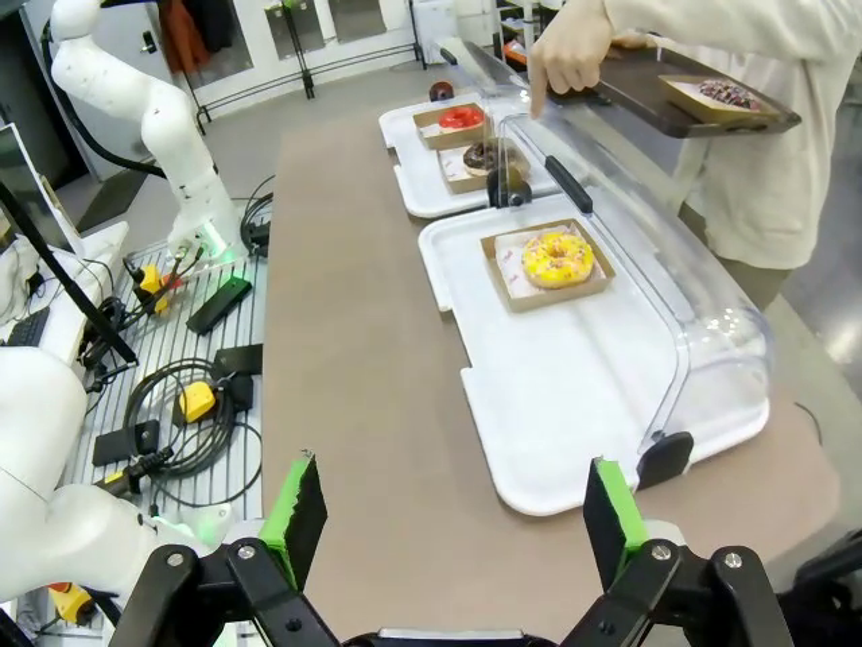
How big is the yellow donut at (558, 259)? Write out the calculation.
Real size ≈ 9.1 cm
Opposite edges: (523, 260), (593, 260)
Size in pixels = 593 - 523 = 70 px
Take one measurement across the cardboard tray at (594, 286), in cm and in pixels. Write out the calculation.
Real size ≈ 14.8 cm
Opposite edges: (494, 276), (601, 250)
Size in pixels = √((601 - 494)² + (276 - 250)²) = 110 px
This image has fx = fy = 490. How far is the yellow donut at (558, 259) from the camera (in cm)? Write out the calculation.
Distance from the camera = focal length × real size / size in pixels = 490 × 9.1 / 70 = 63.7 cm
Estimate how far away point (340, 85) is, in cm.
374.8
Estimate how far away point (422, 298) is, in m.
0.646
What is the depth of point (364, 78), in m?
3.747
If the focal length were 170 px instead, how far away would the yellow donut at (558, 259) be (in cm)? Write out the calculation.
Distance from the camera = focal length × real size / size in pixels = 170 × 9.1 / 70 = 22.1 cm
